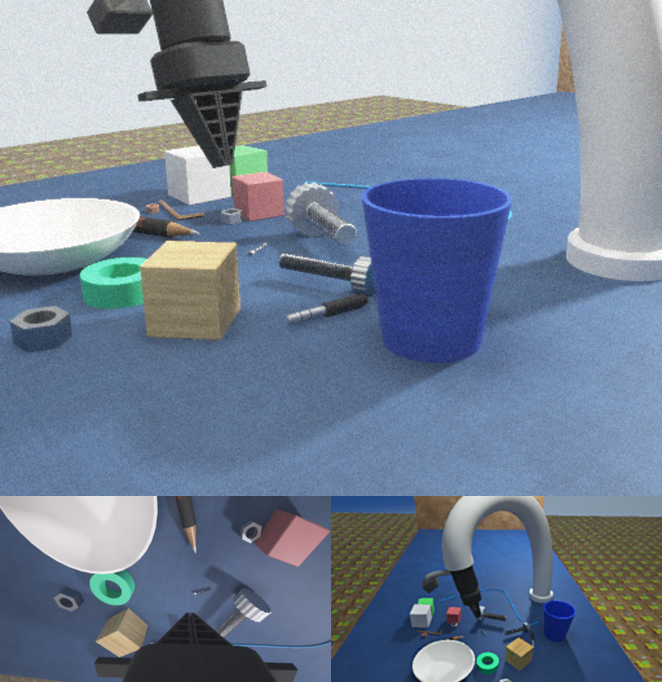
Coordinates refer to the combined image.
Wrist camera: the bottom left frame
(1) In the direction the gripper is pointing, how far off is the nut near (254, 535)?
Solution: roughly 5.0 centimetres
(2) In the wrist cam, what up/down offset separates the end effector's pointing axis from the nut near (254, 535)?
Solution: up 8.4 centimetres
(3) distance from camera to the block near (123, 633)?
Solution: roughly 22.3 centimetres
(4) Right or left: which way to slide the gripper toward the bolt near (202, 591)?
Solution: right
